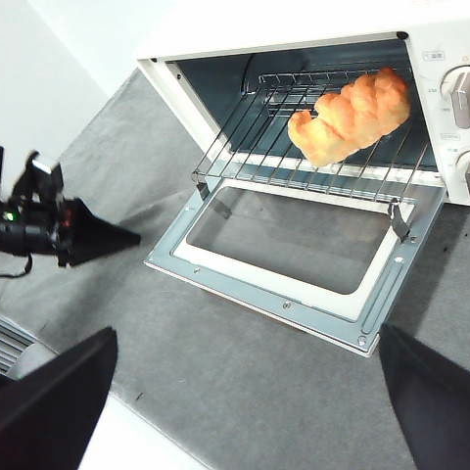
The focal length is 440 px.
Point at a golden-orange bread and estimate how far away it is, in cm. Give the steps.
Location: (369, 108)
Edge pixels: (297, 145), (406, 89)
Span in pixels = √((406 − 297)² + (145 − 89)²) = 123 px
Actual span ≈ 10.0 cm
Depth = focal length × actual span / span in pixels = 440 × 10.0 / 123 = 35.8 cm
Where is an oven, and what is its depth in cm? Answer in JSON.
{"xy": [310, 245], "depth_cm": 47.0}
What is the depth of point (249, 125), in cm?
54.9
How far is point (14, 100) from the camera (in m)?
1.38
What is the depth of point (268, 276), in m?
0.45
